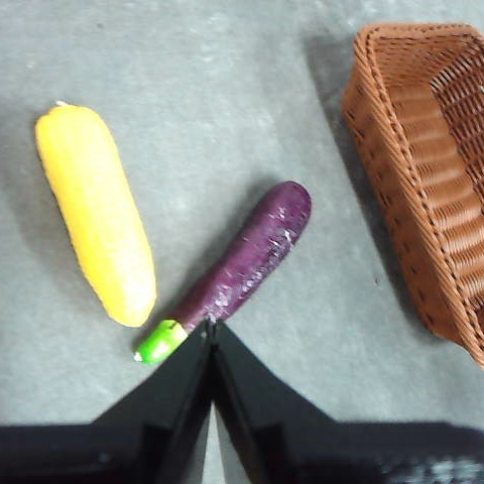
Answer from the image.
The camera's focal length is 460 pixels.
Question: Fingertips: closer than 0.2 metres to the wicker basket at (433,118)? True or false?
Answer: False.

Question: With respect to the gripper, is the slim purple eggplant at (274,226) located on the left or on the right? Use a full sentence.
Answer: In this image, the slim purple eggplant sits on the gripper's right.

Question: How far should the end effector advance along its axis to be level with the slim purple eggplant? Use a full sentence.
Answer: Depth-wise, along the approach, the slim purple eggplant lies in front of the fingers by 0.179 metres.

